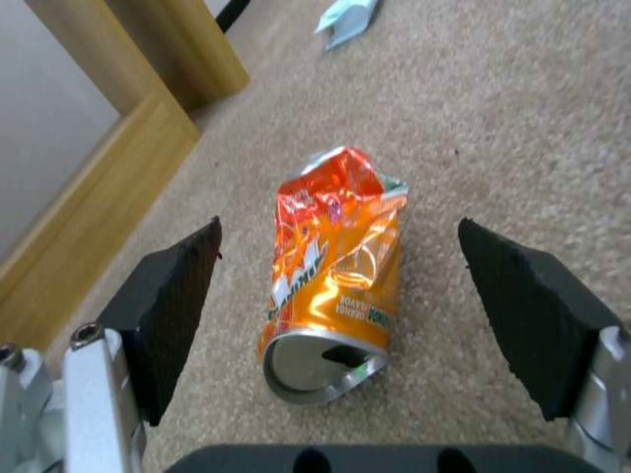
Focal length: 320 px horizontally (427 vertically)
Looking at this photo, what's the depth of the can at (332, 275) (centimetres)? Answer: Around 14.4 centimetres.
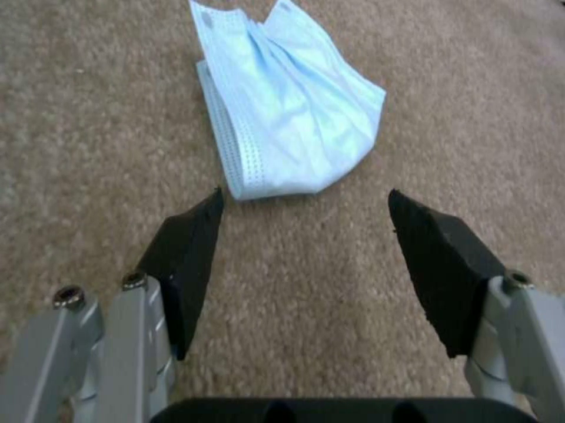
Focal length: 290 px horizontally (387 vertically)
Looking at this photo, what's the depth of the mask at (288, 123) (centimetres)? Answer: Around 14.5 centimetres.
